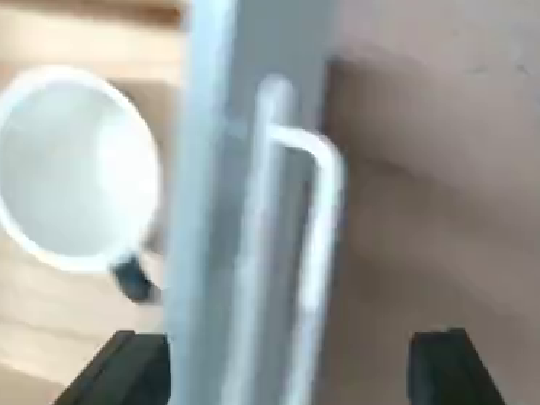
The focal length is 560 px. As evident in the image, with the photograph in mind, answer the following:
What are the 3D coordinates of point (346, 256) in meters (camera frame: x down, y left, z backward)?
(0.048, -0.070, -0.512)

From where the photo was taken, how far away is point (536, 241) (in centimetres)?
45.0

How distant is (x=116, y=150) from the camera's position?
0.349 metres

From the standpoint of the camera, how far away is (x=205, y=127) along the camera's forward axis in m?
0.201

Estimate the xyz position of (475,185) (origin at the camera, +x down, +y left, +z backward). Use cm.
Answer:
(-1.5, -17.3, -45.8)

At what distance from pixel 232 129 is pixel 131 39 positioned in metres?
0.161

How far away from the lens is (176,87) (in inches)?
13.27

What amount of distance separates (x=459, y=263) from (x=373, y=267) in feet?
0.248

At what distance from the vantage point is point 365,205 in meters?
0.496

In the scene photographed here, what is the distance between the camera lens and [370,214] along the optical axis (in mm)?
495

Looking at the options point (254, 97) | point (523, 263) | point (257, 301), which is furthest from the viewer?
point (523, 263)

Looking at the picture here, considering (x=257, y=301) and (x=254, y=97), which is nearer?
(x=254, y=97)

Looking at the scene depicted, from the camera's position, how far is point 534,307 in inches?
18.14

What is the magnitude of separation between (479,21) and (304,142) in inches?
10.73

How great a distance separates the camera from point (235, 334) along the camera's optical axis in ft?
0.861

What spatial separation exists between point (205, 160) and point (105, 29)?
0.184 metres

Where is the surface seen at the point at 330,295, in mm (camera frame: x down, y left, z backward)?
(86, -57, -525)

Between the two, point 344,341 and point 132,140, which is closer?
point 132,140

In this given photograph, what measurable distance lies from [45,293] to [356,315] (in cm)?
26.2

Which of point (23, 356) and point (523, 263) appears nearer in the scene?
point (23, 356)

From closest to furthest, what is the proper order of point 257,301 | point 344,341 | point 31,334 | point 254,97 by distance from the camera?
point 254,97, point 257,301, point 31,334, point 344,341

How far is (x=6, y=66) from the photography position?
376 millimetres

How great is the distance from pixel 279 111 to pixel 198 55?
0.057 meters
